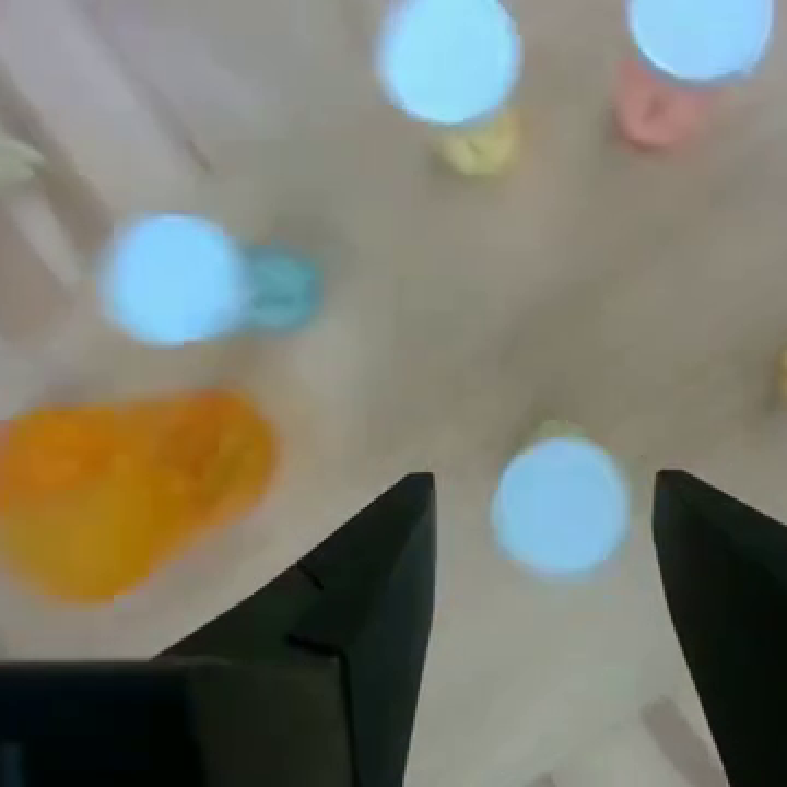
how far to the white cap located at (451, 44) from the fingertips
89 mm

